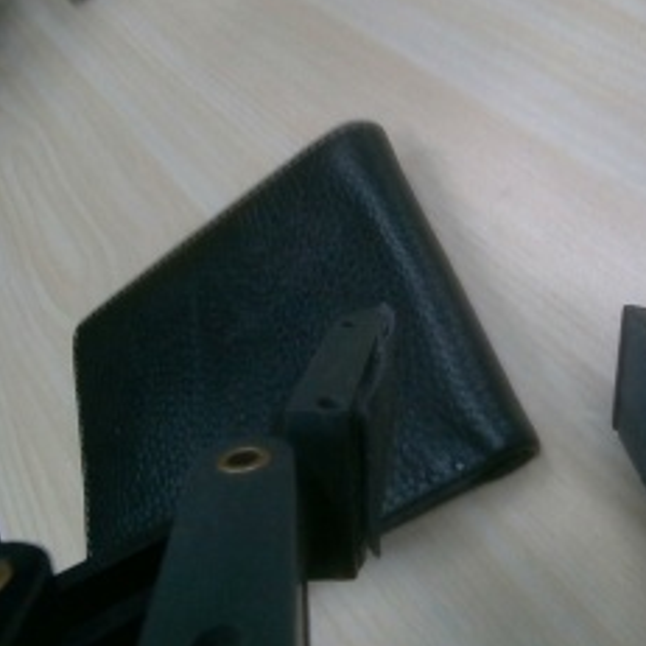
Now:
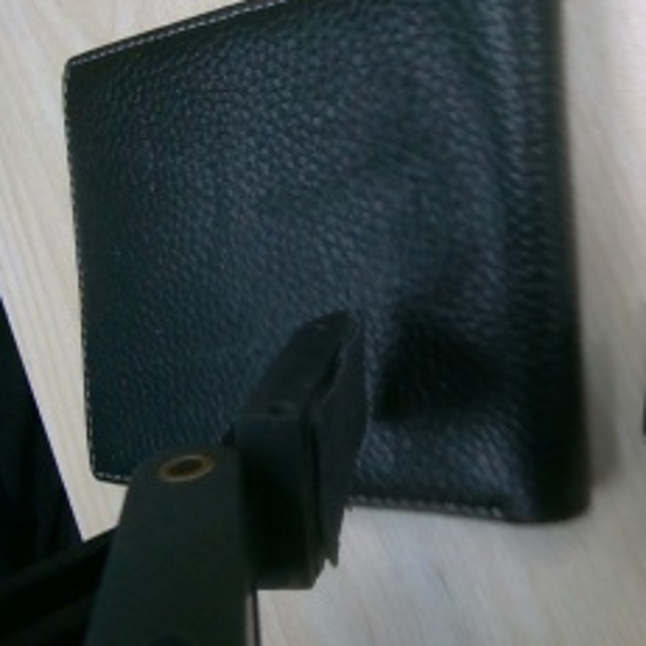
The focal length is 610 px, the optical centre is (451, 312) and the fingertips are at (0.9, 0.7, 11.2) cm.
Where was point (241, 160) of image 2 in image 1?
[209, 333]
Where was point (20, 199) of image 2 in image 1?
[25, 445]
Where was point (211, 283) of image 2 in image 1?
[192, 429]
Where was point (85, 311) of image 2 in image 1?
[87, 483]
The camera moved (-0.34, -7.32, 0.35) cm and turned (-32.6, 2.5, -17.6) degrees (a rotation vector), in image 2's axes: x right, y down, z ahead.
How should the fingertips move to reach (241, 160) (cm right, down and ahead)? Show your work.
Match in image 1: (209, 333)
Lens distortion: small
Corrected for the turn = (209, 333) rotated by (32.6, -2.5, 17.6) degrees = (192, -152)
Parallax in y = -152 - 160 = -312 px
Pixels from centre = -152 - 312 = -464 px
Depth = (focal length * move down - pixels from centre * move ahead) / parallax = (610 * (-7.32) - (-464) * 0.35) / (-312) = (-4465.2 - (-162.4)) / (-312) = -4302.8 / (-312) = 13.8 cm
Right of the camera = (x - centre x) * depth / focal length = (241 - 451) * 13.8 / 610 = -4.8 cm
Down from the camera = (y - centre y) * depth / focal length = (160 - 312) * 13.8 / 610 = -3.4 cm
Offset = (right, down, depth) - fingertips = (-4.8, -3.4, 13.8) - (0.9, 0.7, 11.2) = (-5.7, -4.1, 2.6) cm
Between the fingers? no
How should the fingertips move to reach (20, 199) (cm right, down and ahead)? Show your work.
Match in image 1: (25, 445)
Lens distortion: small
Corrected for the turn = (25, 445) rotated by (32.6, -2.5, 17.6) degrees = (-31, -77)
Parallax in y = -77 - 199 = -276 px
Pixels from centre = -77 - 312 = -389 px
Depth = (focal length * move down - pixels from centre * move ahead) / parallax = (610 * (-7.32) - (-389) * 0.35) / (-276) = (-4465.2 - (-136.15)) / (-276) = -4329.05 / (-276) = 15.7 cm
Right of the camera = (x - centre x) * depth / focal length = (20 - 451) * 15.7 / 610 = -11.1 cm
Down from the camera = (y - centre y) * depth / focal length = (199 - 312) * 15.7 / 610 = -2.9 cm
Offset = (right, down, depth) - fingertips = (-11.1, -2.9, 15.7) - (0.9, 0.7, 11.2) = (-12.0, -3.6, 4.5) cm
Between the fingers? no
